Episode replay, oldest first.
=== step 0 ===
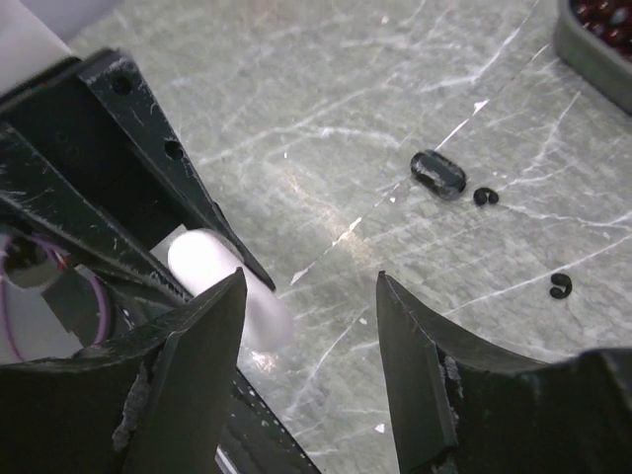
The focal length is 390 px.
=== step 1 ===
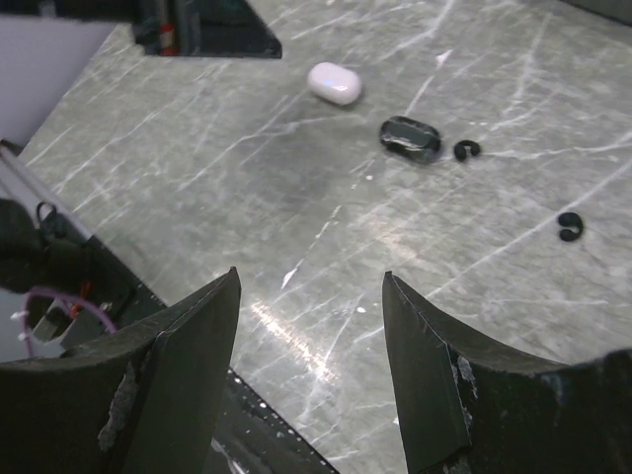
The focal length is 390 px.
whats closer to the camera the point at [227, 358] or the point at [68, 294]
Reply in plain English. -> Of the point at [227, 358] and the point at [68, 294], the lower depth value goes to the point at [227, 358].
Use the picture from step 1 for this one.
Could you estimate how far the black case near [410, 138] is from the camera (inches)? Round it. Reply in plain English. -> Seen from the camera, the black case near [410, 138] lies at a depth of 16 inches.
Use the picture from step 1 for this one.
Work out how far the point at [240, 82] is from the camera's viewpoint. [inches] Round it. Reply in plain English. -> From the look of it, the point at [240, 82] is 20 inches from the camera.
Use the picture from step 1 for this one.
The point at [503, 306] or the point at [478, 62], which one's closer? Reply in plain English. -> Of the point at [478, 62] and the point at [503, 306], the shallower in depth is the point at [503, 306].
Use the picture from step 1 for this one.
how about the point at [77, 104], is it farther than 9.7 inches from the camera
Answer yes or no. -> Yes.
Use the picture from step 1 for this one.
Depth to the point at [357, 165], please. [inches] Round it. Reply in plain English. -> From the look of it, the point at [357, 165] is 17 inches from the camera.
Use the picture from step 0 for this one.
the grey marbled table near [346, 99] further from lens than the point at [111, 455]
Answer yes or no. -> Yes.
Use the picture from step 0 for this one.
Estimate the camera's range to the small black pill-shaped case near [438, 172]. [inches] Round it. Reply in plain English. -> The camera sees the small black pill-shaped case near [438, 172] at a depth of 17 inches.
